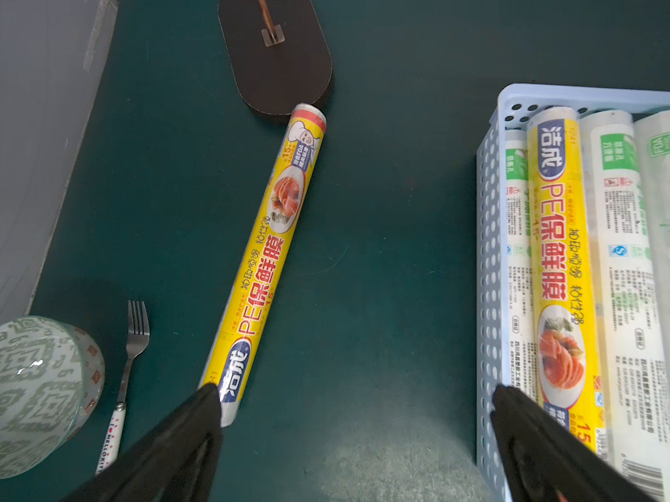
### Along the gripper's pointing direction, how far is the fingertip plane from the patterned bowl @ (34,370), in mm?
100 mm.

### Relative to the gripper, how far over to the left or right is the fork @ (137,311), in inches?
Left by 9.4 in.

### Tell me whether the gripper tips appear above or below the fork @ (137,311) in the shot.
Below.

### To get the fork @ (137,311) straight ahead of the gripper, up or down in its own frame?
Down.

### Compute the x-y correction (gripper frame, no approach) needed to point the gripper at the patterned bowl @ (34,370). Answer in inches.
Left by 10.6 in; down by 4.0 in.

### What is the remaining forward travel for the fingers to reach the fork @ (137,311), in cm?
17.5 cm.

